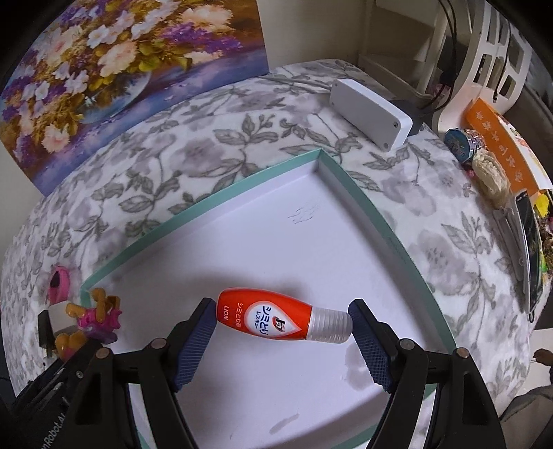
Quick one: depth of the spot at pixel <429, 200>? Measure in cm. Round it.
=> It's 19 cm away.
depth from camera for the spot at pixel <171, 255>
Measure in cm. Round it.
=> I'd estimate 18 cm.
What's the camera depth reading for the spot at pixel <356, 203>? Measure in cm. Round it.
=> The camera is 18 cm from the spot at pixel <356, 203>.
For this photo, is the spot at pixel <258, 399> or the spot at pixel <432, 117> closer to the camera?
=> The spot at pixel <258, 399>, I think.
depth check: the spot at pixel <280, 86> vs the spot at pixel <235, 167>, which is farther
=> My answer is the spot at pixel <280, 86>.
